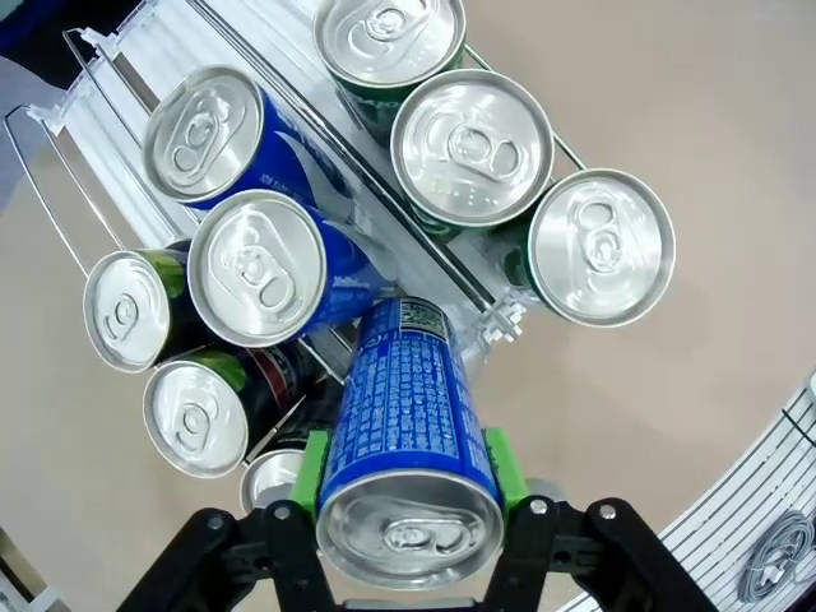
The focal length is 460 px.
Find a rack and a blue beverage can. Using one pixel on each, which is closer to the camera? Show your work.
Rack: pixel (168, 38), depth ~ 26.8 cm
Blue beverage can: pixel (409, 517), depth ~ 10.4 cm
Depths: 10.4 < 26.8
Closer: blue beverage can
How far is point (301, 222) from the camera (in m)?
0.136
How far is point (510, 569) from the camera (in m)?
0.081
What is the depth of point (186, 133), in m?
0.136
